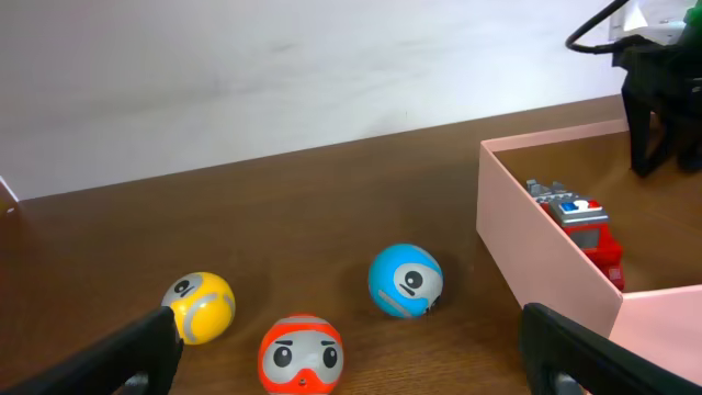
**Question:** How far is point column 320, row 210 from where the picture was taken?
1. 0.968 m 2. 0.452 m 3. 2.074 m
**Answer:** 2

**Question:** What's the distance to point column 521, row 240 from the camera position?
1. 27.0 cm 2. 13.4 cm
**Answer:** 1

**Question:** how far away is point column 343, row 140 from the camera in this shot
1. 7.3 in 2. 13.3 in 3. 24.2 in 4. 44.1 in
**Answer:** 3

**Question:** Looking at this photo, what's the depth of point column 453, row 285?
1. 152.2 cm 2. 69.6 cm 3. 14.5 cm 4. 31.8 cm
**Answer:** 4

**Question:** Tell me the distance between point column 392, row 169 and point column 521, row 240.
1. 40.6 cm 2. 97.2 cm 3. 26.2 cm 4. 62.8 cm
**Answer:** 3

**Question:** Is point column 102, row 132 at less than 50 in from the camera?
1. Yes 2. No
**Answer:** 1

